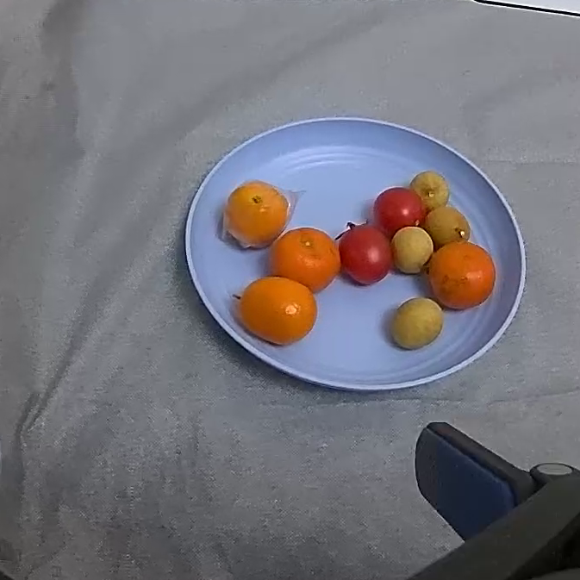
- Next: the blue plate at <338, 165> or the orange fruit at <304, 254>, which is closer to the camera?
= orange fruit
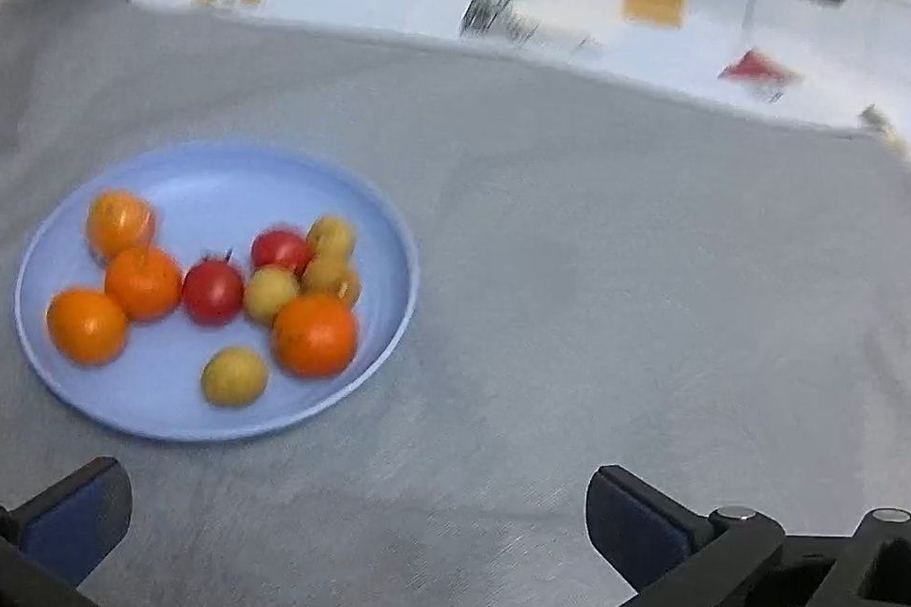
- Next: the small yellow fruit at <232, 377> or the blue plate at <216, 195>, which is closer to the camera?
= small yellow fruit
